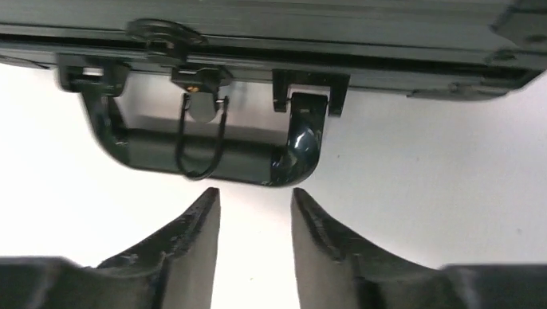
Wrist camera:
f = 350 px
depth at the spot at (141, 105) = 22.3 cm.
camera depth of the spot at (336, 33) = 12.1 cm.
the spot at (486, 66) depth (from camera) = 14.1 cm.
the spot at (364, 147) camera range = 20.5 cm.
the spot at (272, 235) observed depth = 21.1 cm.
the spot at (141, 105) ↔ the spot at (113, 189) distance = 5.9 cm.
